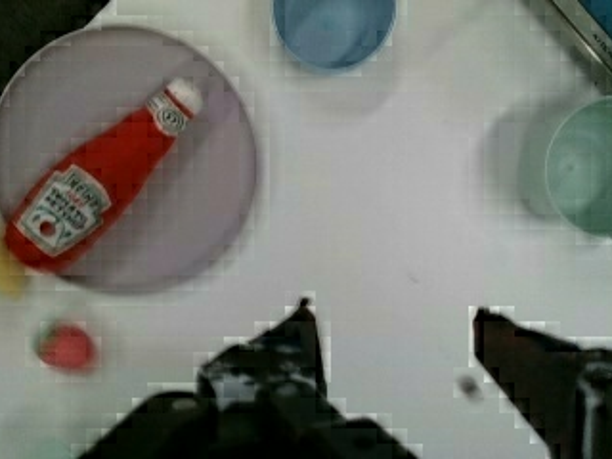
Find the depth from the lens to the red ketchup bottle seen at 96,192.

Roughly 50.3 cm from the viewpoint.

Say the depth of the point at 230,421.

The camera is 10.8 cm from the point at 230,421.

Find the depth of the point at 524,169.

Approximately 58.1 cm.

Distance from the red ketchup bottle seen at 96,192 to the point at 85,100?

Roughly 10.7 cm.

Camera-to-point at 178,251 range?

It's roughly 56.4 cm from the lens.

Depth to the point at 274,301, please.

It's about 57.3 cm away.

